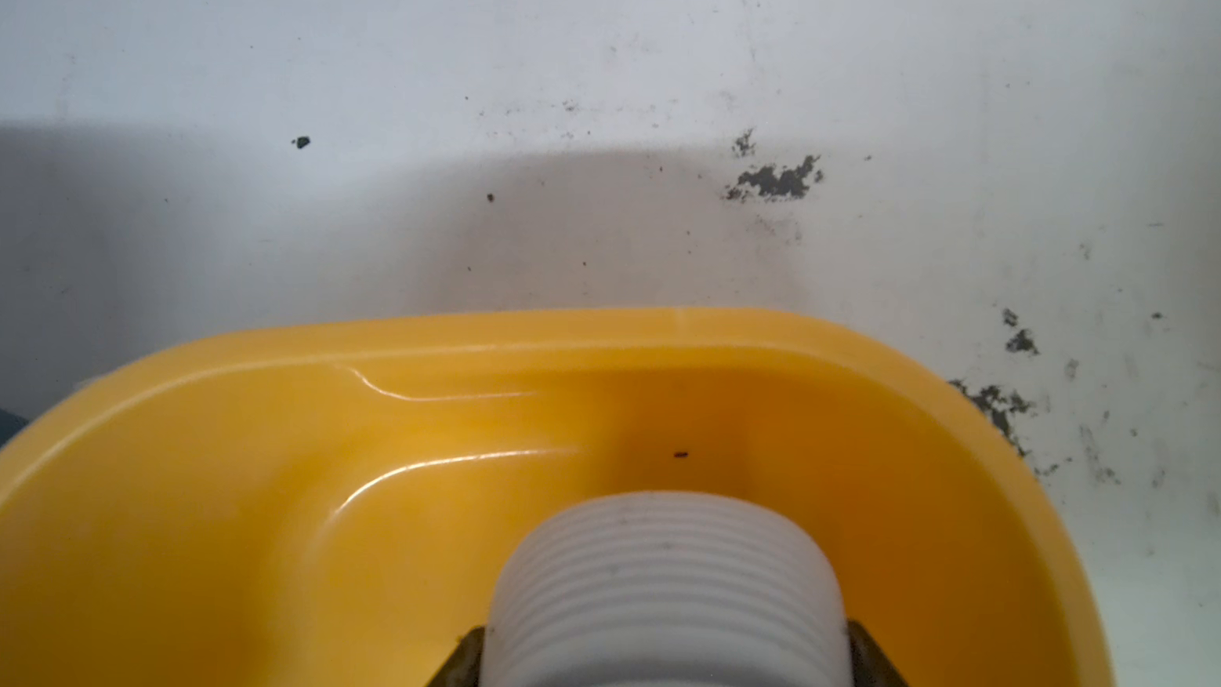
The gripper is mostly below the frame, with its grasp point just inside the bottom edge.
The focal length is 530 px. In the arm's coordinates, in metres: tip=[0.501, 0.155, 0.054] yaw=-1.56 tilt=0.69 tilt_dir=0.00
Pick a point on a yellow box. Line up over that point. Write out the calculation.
Yellow box: pixel (405, 342)
Where the gripper would land: (666, 651)
Offset right in the image: about -0.039 m
Offset up in the image: about 0.045 m
Image right, in the arm's axes = (cos(yaw), sin(yaw)) = (cos(-1.56), sin(-1.56)) = (0.011, -1.000)
Image up, in the arm's axes = (-sin(yaw), cos(yaw)) = (1.000, 0.011)
Move = offset right * image right + offset up * image up = -0.039 * (0.011, -1.000) + 0.045 * (1.000, 0.011) = (0.045, 0.039) m
Target = tip + move = (0.501, 0.155) + (0.045, 0.039) = (0.546, 0.194) m
Length of the move = sqrt(0.045^2 + 0.039^2) = 0.060 m
Already lined up (within 0.02 m)? 0.060 >= 0.02, so no
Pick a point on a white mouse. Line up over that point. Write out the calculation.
White mouse: pixel (664, 603)
Where the gripper would land: (666, 651)
Offset right in the image: about -0.001 m
Offset up in the image: about 0.013 m
Image right, in the arm's axes = (cos(yaw), sin(yaw)) = (cos(-1.56), sin(-1.56)) = (0.011, -1.000)
Image up, in the arm's axes = (-sin(yaw), cos(yaw)) = (1.000, 0.011)
Move = offset right * image right + offset up * image up = -0.001 * (0.011, -1.000) + 0.013 * (1.000, 0.011) = (0.013, 0.001) m
Target = tip + move = (0.501, 0.155) + (0.013, 0.001) = (0.514, 0.156) m
Length of the move = sqrt(0.013^2 + 0.001^2) = 0.013 m
Already lined up (within 0.02 m)? 0.013 < 0.02, so yes
